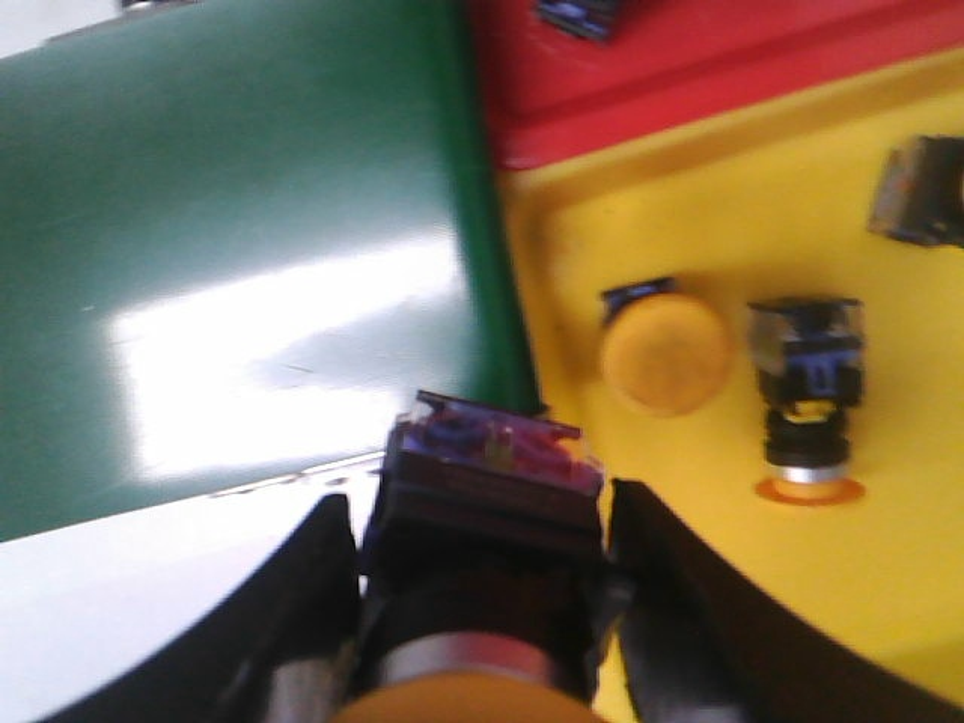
Input: If I poke the yellow tray at (x=744, y=204) on its right side, will it slide toward the centre of the photo?
Output: yes
Input: Would the yellow button at (x=668, y=347) survive a crop that discards the right half of the image?
Output: no
Input: If the two vertical halves of the frame changed places, would the yellow button at (x=668, y=347) be found to the left of the centre line?
Output: yes
Input: Suppose a robot must pull the yellow tray at (x=744, y=204), not push it, so it ends up further off-centre in the image. Which side of the yellow tray at (x=744, y=204) should the gripper hold, left or right?
Output: right
